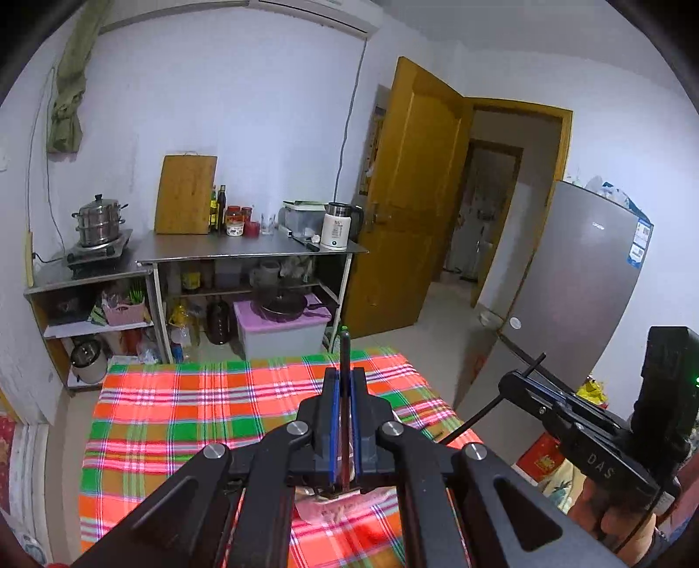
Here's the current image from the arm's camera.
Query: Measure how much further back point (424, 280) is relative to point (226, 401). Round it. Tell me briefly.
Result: 66 inches.
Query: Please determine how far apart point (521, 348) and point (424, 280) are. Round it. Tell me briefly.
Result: Roughly 48 inches in a straight line.
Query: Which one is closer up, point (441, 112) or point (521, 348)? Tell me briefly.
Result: It looks like point (521, 348) is nearer.
